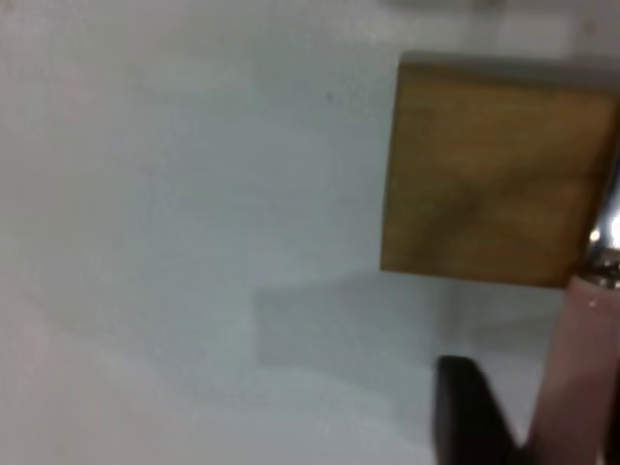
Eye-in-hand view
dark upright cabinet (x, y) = Can't see any dark upright cabinet
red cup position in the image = No red cup visible
